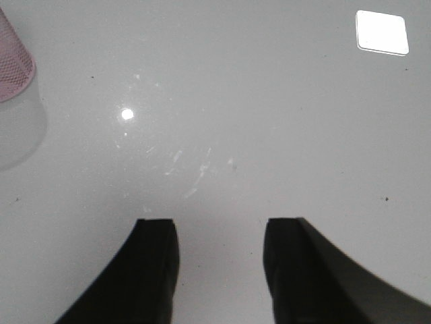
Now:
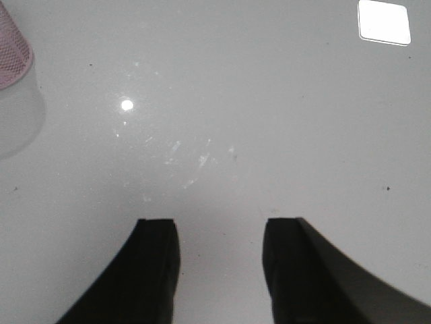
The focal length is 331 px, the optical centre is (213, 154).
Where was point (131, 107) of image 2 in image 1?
[132, 119]
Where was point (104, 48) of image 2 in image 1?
[105, 60]
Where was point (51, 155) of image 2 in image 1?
[52, 166]
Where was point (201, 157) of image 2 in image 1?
[202, 167]
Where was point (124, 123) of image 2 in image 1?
[125, 134]
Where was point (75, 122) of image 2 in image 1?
[76, 133]
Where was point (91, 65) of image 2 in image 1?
[92, 77]
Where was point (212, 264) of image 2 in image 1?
[212, 275]
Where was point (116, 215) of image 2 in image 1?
[117, 226]
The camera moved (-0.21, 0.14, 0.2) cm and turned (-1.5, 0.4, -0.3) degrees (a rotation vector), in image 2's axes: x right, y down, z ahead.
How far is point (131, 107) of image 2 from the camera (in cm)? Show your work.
Match in image 1: (132, 119)
Lens distortion: small
Without the rotation = (132, 119) rotated by (1.5, -0.4, 0.3) degrees = (129, 110)
Disparity in y = 110 - 107 = 3 px, too small to triangulate
Estimated depth ≈ 33.8 cm
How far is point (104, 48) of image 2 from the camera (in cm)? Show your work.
Match in image 1: (105, 60)
Lens distortion: small
Without the rotation = (105, 60) rotated by (1.5, -0.4, 0.3) degrees = (102, 50)
Disparity in x = 102 - 104 = -2 px, too small to triangulate
Estimated depth ≈ 36.6 cm
